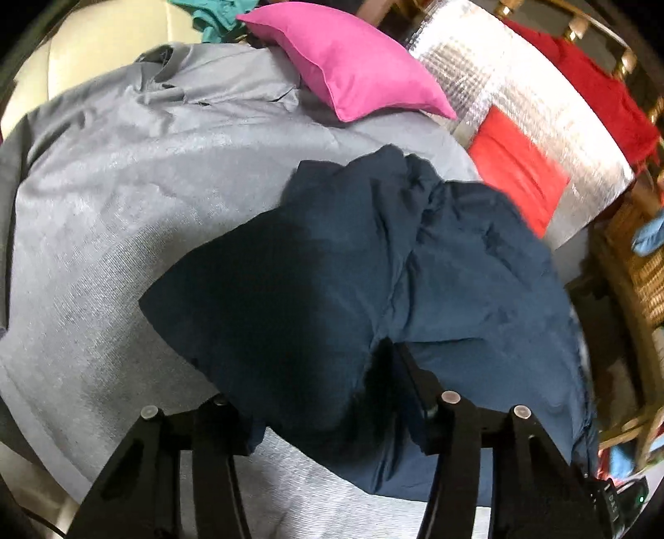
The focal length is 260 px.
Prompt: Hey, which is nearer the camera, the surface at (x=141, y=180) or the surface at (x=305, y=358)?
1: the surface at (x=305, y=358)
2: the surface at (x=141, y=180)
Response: 1

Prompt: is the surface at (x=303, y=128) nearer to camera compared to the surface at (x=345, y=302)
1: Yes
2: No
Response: 2

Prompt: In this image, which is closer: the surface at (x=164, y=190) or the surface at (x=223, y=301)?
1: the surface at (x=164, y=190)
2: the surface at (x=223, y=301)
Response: 2

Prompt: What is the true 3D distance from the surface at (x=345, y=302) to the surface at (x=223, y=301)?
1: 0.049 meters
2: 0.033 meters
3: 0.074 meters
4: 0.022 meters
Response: 1

